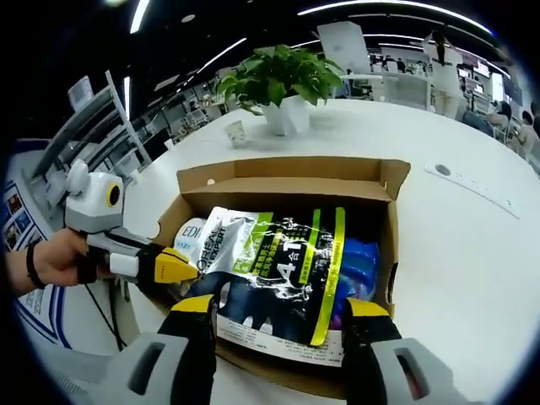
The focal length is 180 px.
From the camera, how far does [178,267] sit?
0.153 metres

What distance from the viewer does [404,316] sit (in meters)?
0.131

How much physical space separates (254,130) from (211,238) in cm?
63.1

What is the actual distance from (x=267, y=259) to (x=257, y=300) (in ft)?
0.125

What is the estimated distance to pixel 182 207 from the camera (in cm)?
25.7

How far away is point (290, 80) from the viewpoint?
14.91 inches

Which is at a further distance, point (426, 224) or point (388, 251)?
point (426, 224)

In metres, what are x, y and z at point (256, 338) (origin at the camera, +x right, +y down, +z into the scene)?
(-0.017, 0.089, 0.108)

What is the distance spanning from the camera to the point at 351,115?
0.565 metres

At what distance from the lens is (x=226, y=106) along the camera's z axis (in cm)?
411.4

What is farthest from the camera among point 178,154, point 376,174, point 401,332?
point 178,154

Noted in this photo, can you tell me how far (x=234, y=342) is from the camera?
109 mm

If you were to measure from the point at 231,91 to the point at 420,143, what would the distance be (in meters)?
0.555

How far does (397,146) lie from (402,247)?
0.299 m

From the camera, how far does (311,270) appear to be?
0.135 metres

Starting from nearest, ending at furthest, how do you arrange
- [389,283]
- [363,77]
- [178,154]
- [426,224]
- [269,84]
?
[389,283] → [426,224] → [269,84] → [178,154] → [363,77]

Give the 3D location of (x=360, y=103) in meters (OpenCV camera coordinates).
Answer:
(0.409, -0.569, 0.690)

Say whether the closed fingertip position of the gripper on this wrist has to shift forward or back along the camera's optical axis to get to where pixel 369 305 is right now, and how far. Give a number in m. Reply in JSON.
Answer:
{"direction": "back", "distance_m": 0.050}

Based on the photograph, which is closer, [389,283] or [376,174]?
[389,283]

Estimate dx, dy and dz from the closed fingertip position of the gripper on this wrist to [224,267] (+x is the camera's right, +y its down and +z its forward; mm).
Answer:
(-64, -7, 32)

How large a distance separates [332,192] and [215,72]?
264.84 inches

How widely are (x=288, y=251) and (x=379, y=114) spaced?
0.687m

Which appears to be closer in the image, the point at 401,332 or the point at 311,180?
the point at 401,332

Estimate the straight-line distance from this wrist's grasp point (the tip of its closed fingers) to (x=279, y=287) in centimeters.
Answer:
1.2

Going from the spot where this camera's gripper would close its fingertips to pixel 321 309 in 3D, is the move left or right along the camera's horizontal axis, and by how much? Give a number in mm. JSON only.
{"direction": "right", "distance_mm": 19}

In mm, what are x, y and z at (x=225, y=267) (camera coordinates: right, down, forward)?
(-51, 48, 160)

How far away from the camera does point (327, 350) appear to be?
9.0 cm
